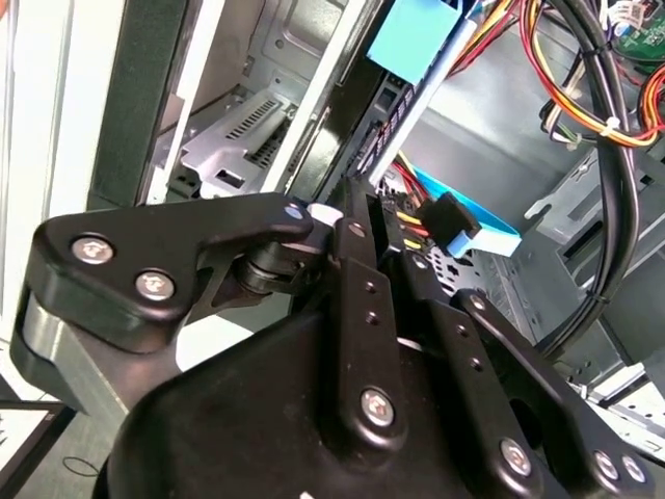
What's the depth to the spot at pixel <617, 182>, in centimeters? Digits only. 20.4
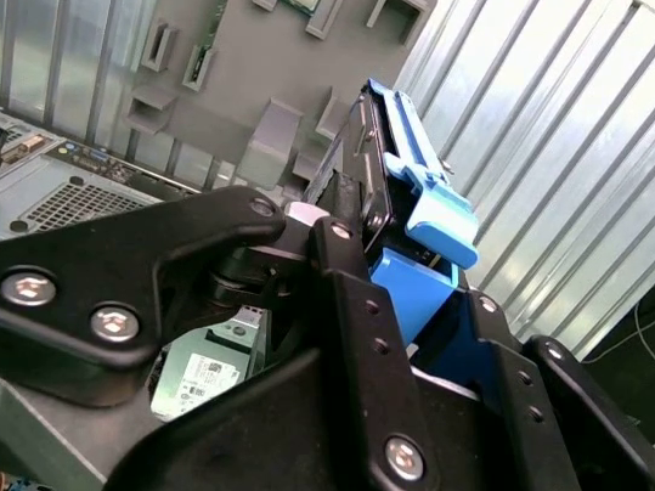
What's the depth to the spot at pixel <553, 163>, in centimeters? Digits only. 46.5
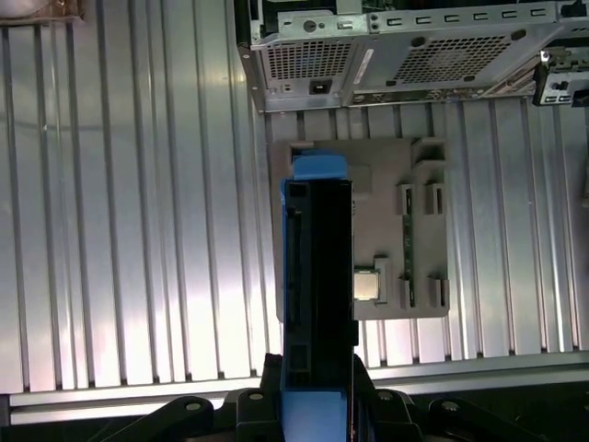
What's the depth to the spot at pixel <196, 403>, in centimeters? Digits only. 10.4
